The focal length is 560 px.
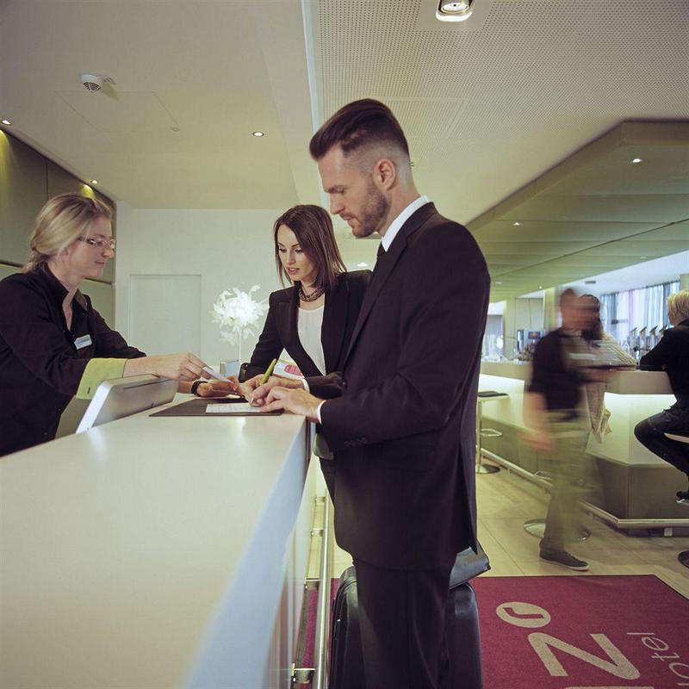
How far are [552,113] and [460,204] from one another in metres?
2.71

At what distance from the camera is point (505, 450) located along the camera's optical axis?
600 cm

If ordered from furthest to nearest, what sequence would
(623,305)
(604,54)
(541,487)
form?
(623,305)
(541,487)
(604,54)

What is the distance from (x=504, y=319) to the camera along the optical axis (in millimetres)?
17734

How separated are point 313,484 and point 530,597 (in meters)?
1.26

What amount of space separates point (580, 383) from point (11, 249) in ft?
17.0

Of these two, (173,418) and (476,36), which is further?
(476,36)

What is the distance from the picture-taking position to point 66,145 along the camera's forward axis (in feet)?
18.2

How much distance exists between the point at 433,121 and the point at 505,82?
2.35 feet

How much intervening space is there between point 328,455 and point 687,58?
136 inches

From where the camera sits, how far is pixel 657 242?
7.30 meters

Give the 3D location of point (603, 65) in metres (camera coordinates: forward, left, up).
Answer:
(3.38, -1.56, 1.69)

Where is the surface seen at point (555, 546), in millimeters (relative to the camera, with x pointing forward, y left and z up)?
(3408, -1283, -1230)

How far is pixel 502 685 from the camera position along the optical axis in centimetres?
208

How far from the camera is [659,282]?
12938 millimetres

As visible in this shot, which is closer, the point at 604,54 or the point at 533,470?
the point at 604,54

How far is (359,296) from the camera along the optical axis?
2.13 meters

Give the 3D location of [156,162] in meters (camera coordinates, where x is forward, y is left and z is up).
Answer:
(6.08, 2.05, 1.98)

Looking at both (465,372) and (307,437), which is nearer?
(465,372)

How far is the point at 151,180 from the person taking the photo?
6.75 metres

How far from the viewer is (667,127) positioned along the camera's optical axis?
4.14 m

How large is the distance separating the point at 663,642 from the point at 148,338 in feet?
24.3

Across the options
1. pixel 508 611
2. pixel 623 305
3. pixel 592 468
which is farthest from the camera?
pixel 623 305
